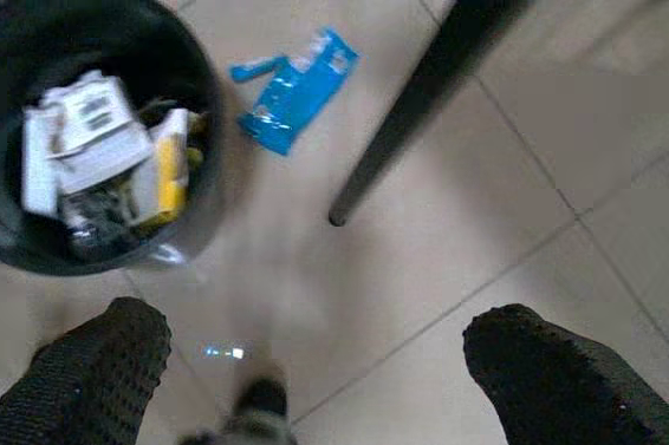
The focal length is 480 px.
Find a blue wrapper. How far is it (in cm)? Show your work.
Location: (298, 91)
Edges: (244, 128), (325, 28)
Span in pixels = sqrt((325 - 244)^2 + (128 - 28)^2) = 129 px
Real span ≈ 17.9 cm
Distance from the camera = focal length * real span / span in pixels = 480 * 17.9 / 129 = 66.6 cm
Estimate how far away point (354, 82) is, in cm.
65.3
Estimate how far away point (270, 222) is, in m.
0.650
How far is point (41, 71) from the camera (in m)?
0.492
